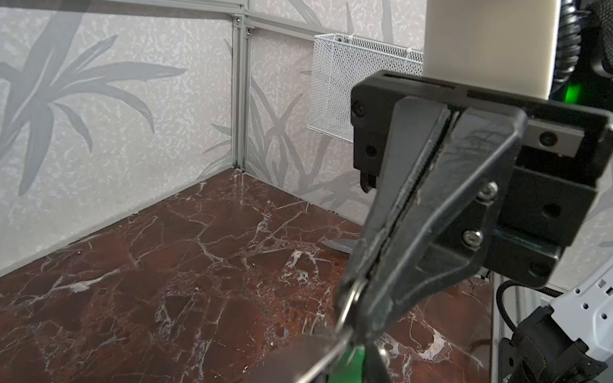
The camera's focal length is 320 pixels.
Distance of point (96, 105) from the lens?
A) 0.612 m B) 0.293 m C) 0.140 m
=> A
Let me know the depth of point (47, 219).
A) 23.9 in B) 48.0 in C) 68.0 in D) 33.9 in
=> A
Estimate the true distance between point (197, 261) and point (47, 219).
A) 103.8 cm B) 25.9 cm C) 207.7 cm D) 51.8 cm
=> B
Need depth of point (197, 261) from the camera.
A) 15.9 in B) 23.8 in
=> B
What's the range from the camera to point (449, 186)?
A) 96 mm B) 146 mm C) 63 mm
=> A
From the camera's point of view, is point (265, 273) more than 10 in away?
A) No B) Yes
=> B
